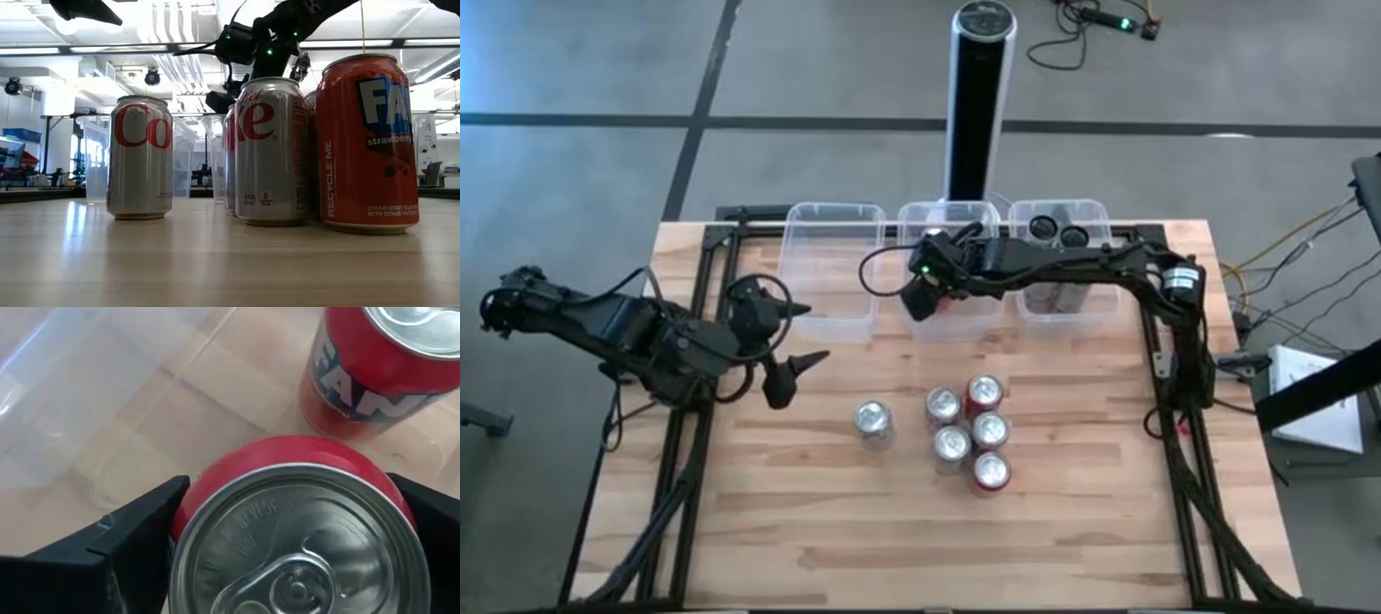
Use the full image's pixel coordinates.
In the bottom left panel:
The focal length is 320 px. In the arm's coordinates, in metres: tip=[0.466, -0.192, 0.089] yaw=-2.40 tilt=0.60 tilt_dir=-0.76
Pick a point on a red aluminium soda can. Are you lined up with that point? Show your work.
Red aluminium soda can: pixel (293, 527)
Spot straight below the gripper: (294, 493)
Error right in the image ≈ -0.002 m
Error up in the image ≈ -0.010 m
Image right, in the arm's axes = (cos(yaw), sin(yaw)) = (cos(-2.40), sin(-2.40)) = (-0.737, -0.675)
Image up, in the arm's axes = (-sin(yaw), cos(yaw)) = (0.675, -0.737)
Move = error right × image right + error up × image up = -0.002 × (-0.737, -0.675) + (-0.010) × (0.675, -0.737) = (-0.005, 0.009) m
Target = tip + move = (0.466, -0.192) + (-0.005, 0.009) = (0.461, -0.183) m
Length of the move = √((-0.005)² + 0.009²) = 0.010 m
Lined up (within 0.02 m)? 0.010 < 0.02, so yes
